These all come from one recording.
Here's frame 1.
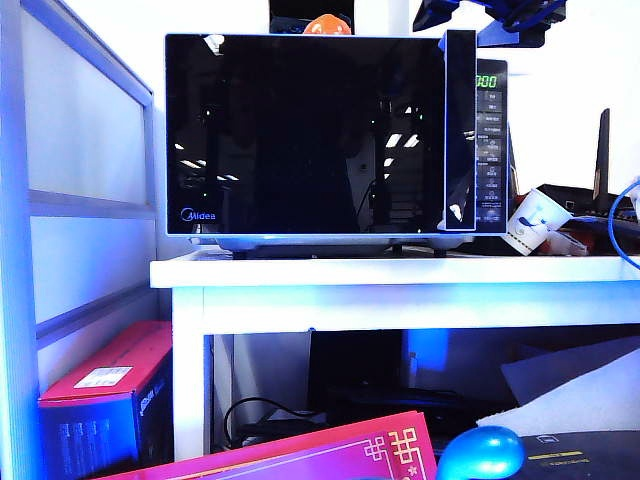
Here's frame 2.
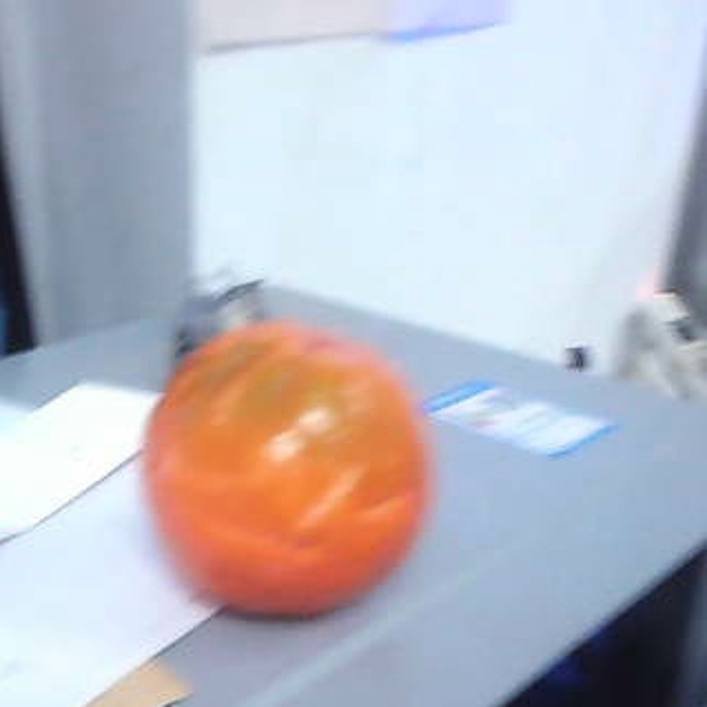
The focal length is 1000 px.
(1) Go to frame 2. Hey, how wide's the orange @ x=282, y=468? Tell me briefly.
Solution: To grasp the orange @ x=282, y=468, the gripper must open about 2.8 inches.
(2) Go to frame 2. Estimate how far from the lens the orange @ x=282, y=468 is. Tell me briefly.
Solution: The distance from the camera to the orange @ x=282, y=468 is 9.0 inches.
